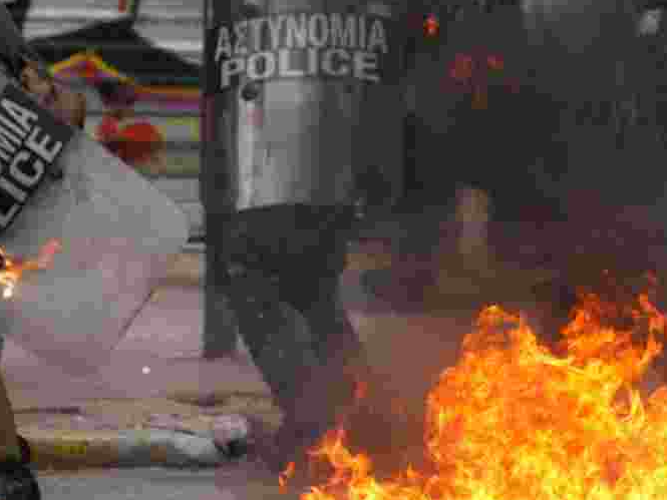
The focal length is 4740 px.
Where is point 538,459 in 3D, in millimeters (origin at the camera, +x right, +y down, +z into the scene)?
(506, 518, 11714)

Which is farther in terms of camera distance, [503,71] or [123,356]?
[123,356]

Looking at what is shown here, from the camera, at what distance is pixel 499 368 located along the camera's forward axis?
1262cm

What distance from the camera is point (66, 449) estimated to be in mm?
14519

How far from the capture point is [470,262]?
16280 millimetres

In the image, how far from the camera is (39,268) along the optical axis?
11872mm

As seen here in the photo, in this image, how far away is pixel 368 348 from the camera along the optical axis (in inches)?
653

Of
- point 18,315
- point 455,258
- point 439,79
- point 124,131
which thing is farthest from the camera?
point 124,131

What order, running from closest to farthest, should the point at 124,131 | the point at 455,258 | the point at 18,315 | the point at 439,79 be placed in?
the point at 18,315
the point at 439,79
the point at 455,258
the point at 124,131

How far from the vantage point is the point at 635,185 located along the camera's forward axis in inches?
535

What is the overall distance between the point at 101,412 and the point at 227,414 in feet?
1.34

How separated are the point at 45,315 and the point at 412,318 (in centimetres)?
548

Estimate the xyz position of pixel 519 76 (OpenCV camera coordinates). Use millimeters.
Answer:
(542, -506, 13813)

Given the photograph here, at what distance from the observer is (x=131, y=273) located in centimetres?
1218

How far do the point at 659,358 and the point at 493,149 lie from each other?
1150mm

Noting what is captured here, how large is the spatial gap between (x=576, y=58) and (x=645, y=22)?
0.37 meters

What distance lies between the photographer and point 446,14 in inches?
551

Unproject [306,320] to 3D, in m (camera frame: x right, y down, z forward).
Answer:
(-0.08, 0.20, 13.80)

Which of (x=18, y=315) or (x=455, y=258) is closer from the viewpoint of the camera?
(x=18, y=315)

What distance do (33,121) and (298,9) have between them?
2.82 meters

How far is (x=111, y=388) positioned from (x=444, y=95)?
282 centimetres

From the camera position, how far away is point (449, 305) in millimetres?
17282

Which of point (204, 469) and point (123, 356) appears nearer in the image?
point (204, 469)
